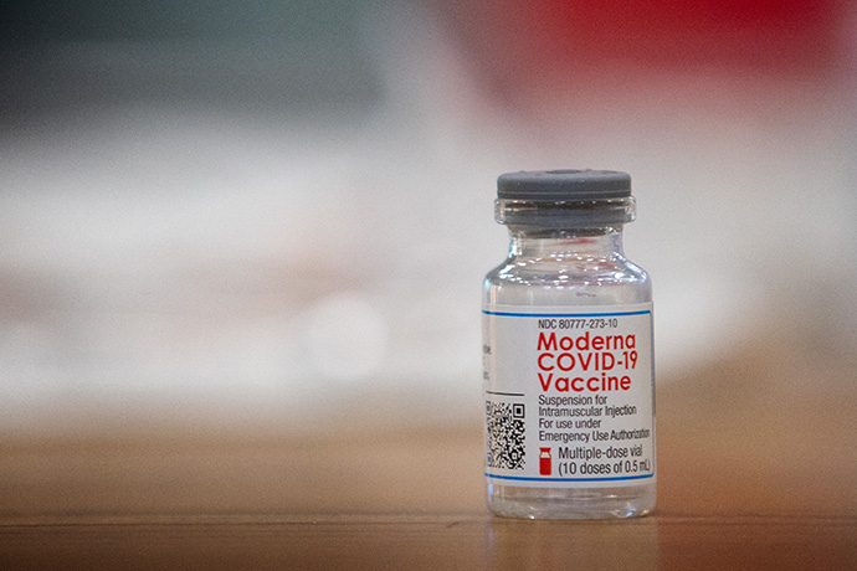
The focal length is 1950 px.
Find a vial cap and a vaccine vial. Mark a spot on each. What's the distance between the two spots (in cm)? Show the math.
Vial cap: at (564, 199), depth ~ 27.3 cm
Vaccine vial: at (569, 354), depth ~ 27.3 cm
Offset in the image plane ~ 2.2 cm
Depth offset = 27.3 - 27.3 = 0.0 cm
Distance = sqrt(offset in the image plane**2 + depth offset**2) = sqrt(2.2**2 + 0.0**2) = 2.2 cm
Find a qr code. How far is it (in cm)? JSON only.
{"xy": [506, 435], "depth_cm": 27.7}
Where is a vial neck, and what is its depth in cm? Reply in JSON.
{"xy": [566, 242], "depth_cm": 28.5}
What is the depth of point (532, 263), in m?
0.285
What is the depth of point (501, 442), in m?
0.278
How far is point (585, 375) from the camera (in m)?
0.274
